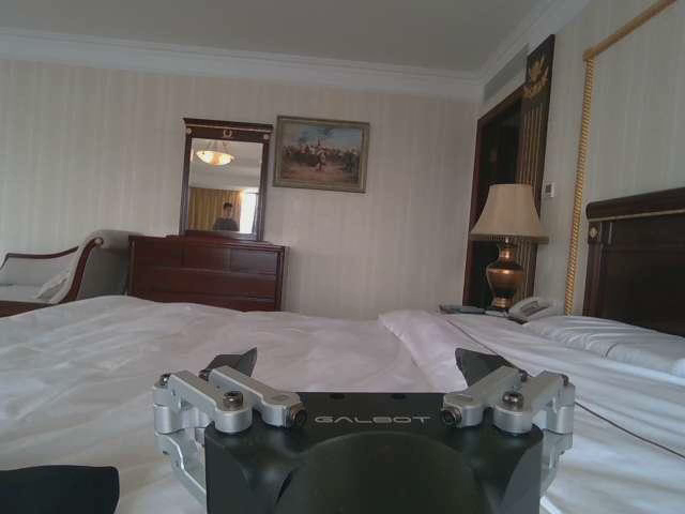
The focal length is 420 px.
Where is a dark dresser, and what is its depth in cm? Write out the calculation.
Pixel: (219, 272)
Edges: (130, 263), (281, 279)
Span in pixels = sqrt((281 - 130)^2 + (279 - 263)^2) = 152 px
Real span: about 112.6 cm
Distance = focal length * real span / span in pixels = 420 * 112.6 / 152 = 311.1 cm
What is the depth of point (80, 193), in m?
3.522
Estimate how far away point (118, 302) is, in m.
1.509
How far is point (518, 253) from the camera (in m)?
2.544
